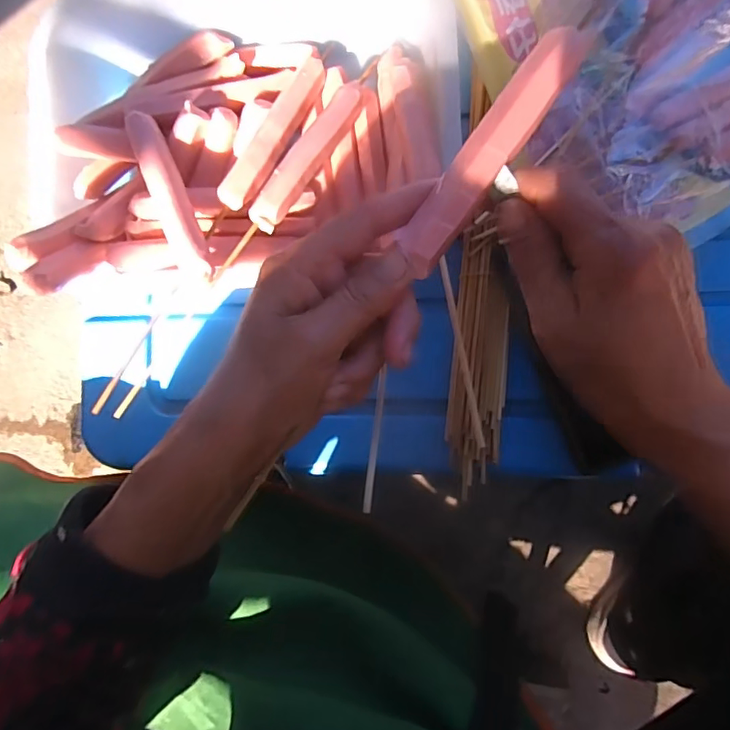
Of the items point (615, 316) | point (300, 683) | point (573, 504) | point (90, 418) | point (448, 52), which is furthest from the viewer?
point (573, 504)

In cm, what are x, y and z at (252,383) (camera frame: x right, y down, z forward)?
(-4.6, 0.7, 21.2)

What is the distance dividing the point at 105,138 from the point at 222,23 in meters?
0.12

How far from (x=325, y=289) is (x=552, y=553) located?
2.038ft

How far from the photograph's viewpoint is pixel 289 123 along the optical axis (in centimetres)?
33.8

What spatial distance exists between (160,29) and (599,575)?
2.526 ft

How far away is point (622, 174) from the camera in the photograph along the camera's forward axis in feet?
0.91

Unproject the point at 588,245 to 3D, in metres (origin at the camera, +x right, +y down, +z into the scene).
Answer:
(0.086, -0.047, 0.197)

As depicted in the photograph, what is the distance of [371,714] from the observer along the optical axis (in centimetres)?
32.7

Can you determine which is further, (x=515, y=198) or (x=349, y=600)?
(x=349, y=600)

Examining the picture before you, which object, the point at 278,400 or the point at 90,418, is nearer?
the point at 278,400

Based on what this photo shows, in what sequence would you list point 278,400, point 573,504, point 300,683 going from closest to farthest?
point 278,400 < point 300,683 < point 573,504

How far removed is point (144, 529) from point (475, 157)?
0.714 feet

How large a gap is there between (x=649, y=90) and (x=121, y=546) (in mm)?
401

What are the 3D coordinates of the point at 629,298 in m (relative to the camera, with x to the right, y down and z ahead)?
(0.099, -0.025, 0.192)

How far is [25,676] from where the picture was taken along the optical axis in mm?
226

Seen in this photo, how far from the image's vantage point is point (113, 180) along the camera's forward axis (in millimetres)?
365

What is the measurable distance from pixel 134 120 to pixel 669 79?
13.63 inches

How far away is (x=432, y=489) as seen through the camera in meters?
0.72

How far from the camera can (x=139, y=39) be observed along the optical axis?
359 mm

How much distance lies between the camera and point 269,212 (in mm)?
323

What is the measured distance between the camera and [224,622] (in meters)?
0.34

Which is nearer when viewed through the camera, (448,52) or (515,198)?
(515,198)
